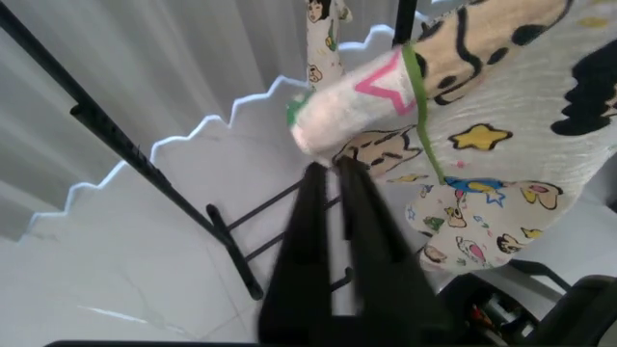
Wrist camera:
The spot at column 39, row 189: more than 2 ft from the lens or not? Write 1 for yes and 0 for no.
1
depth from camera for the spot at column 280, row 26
Its depth is about 4.3 ft.
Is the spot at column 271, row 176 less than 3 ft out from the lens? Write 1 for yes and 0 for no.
0
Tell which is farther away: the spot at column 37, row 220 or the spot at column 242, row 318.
Probably the spot at column 37, row 220.
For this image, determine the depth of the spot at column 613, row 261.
The spot at column 613, row 261 sits about 3.1 ft away.
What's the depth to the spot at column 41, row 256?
Looks like 4.0 ft.
